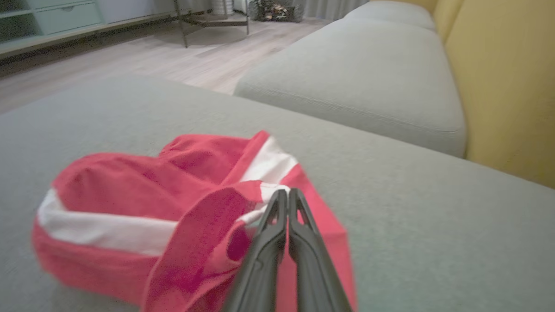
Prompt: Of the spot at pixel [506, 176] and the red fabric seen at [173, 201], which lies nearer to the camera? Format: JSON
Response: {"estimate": "red fabric seen at [173, 201]"}

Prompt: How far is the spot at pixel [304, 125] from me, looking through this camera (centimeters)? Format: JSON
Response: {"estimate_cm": 34.6}

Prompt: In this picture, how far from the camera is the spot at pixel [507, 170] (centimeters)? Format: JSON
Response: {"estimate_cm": 37.4}

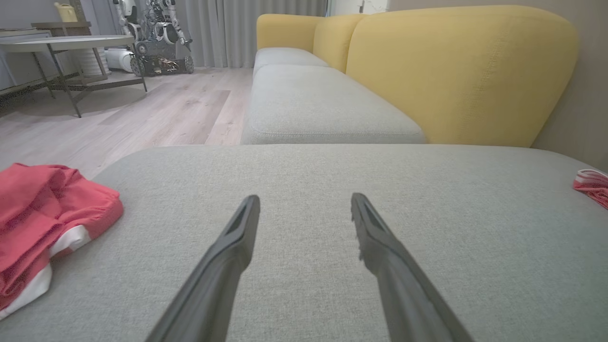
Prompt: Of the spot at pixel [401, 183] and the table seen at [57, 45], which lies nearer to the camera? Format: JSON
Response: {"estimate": "spot at pixel [401, 183]"}

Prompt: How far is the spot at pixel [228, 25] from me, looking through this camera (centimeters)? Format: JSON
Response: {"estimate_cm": 309.9}

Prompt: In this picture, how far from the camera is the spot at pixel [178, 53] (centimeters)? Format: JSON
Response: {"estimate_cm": 283.6}

